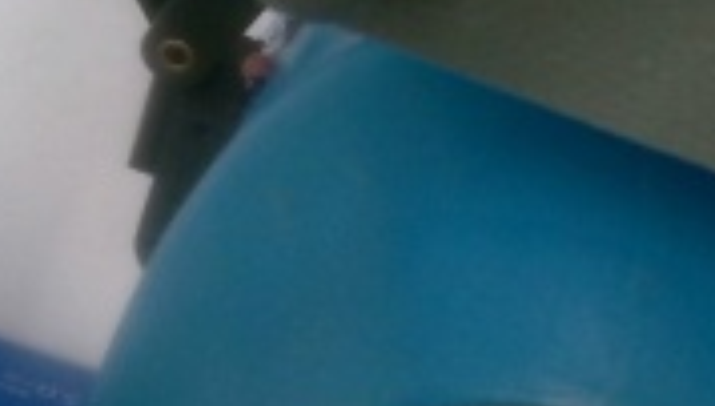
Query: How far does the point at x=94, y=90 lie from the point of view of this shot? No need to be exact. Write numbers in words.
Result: Three hundred twenty-three millimetres.
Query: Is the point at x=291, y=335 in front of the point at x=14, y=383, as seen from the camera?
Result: Yep.
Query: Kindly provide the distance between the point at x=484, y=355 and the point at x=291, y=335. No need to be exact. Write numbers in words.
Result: Ten millimetres.
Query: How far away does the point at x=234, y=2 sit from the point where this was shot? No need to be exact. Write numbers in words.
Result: Ninety-three millimetres.
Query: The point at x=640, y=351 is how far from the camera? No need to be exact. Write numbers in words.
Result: Forty-nine millimetres.
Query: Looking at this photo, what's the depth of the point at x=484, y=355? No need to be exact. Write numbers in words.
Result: Forty-seven millimetres.
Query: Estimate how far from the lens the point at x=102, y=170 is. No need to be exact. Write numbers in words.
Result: Three hundred thirty-one millimetres.
